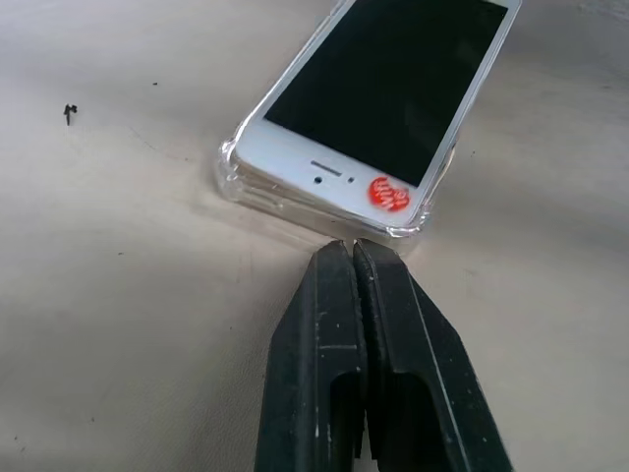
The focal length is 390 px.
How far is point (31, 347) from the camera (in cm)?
8.5
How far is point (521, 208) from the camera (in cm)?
11.4
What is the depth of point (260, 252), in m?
0.102
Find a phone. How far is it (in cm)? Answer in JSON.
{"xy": [355, 128], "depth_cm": 11.3}
